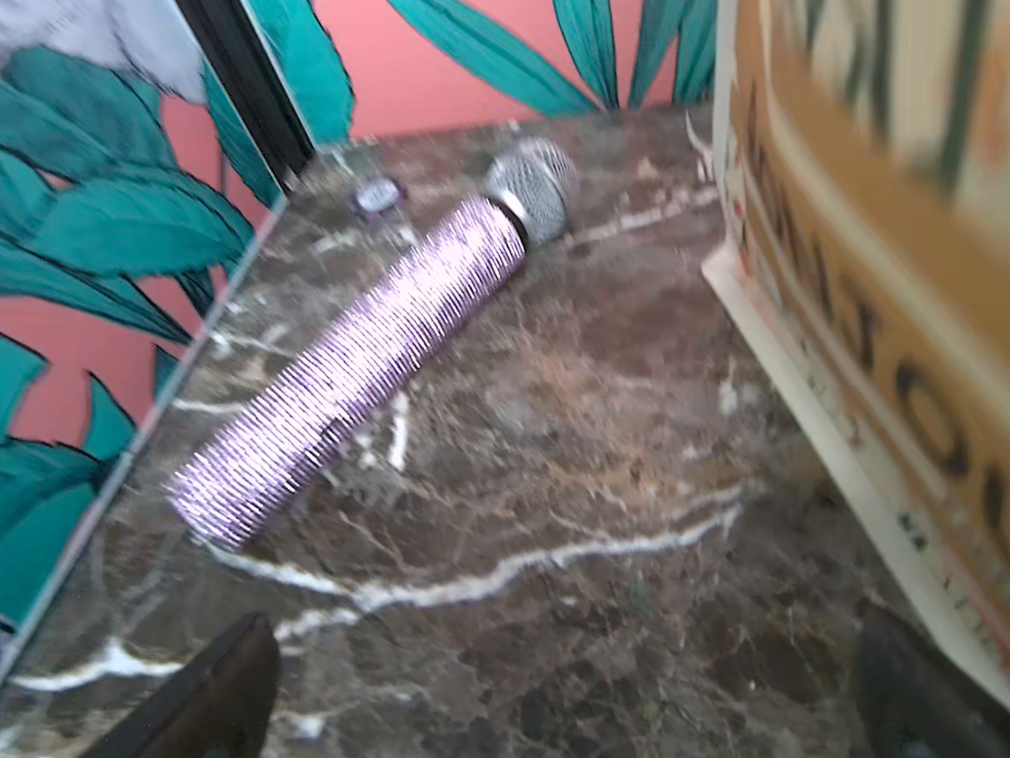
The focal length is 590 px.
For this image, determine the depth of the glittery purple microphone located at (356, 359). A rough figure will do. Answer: 26 cm
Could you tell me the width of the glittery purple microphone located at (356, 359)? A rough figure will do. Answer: 4 cm
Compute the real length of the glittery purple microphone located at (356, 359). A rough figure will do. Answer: 23 cm
